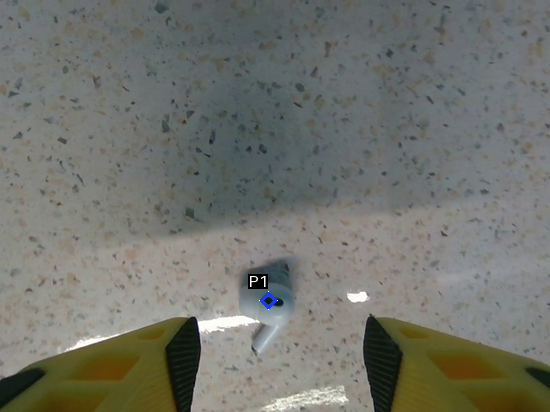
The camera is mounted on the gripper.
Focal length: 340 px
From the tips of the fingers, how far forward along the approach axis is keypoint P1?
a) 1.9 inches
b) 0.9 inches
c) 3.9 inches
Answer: b
